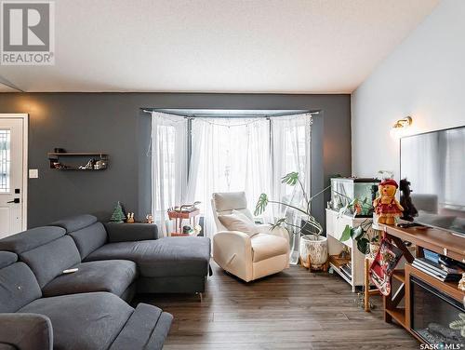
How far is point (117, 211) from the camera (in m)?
3.02
